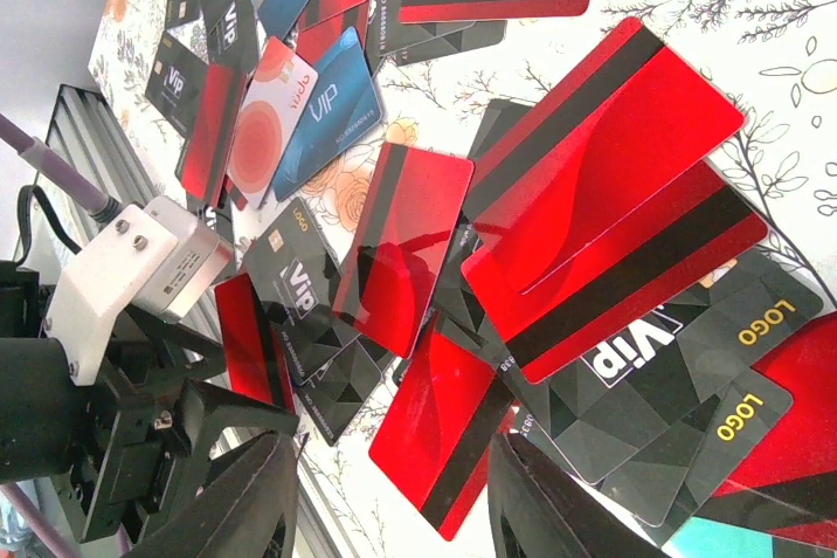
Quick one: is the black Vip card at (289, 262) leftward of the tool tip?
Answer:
Yes.
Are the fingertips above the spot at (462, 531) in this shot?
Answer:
Yes.
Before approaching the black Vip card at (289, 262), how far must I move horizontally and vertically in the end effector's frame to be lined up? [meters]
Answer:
The gripper should go 0.061 meters left and 0.037 meters down.
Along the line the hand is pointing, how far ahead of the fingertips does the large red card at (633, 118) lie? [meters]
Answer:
Looks like 0.099 meters.
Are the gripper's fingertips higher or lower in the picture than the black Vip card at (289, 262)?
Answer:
The gripper's fingertips are lower in the picture.
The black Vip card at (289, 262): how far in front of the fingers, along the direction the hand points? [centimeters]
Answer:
Around 17.9 centimeters to go.
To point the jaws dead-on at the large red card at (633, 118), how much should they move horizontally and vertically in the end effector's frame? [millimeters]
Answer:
Aligning the claw with the large red card at (633, 118) in the tool frame takes 74 millimeters right and 50 millimeters up.
